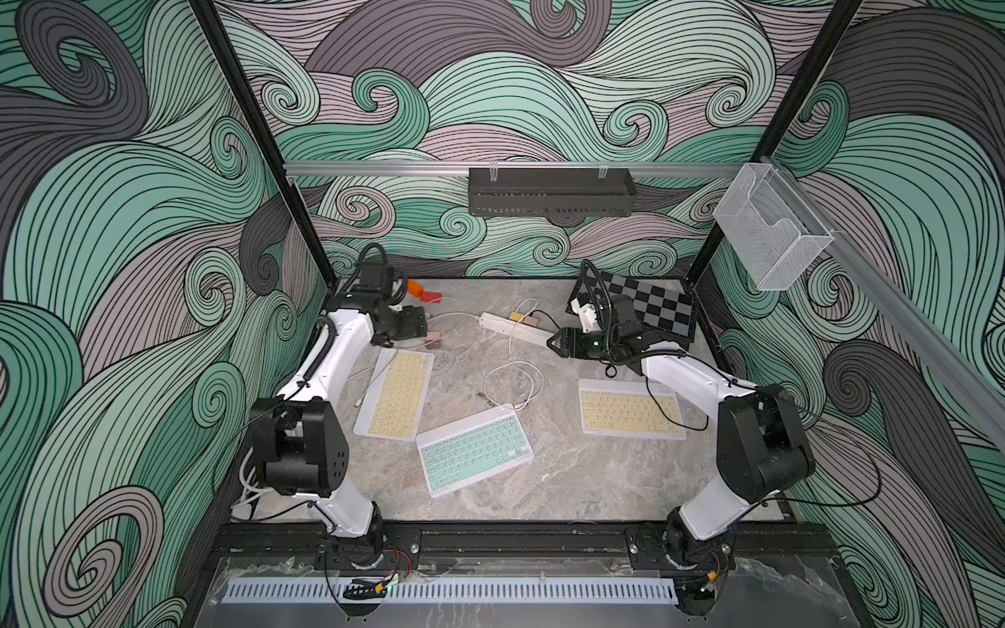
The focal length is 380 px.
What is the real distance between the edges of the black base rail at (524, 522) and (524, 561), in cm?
6.8
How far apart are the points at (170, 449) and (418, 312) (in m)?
0.490
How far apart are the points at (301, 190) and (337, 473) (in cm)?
84.7
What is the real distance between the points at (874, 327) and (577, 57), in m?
0.769
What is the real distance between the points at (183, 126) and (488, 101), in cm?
59.7
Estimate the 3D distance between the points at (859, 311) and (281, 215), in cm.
131.0
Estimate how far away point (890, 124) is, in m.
0.664
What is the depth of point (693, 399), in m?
0.558
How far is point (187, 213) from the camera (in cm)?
70.7
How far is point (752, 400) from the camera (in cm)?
49.7
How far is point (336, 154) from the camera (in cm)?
95.8
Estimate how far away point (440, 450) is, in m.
0.879
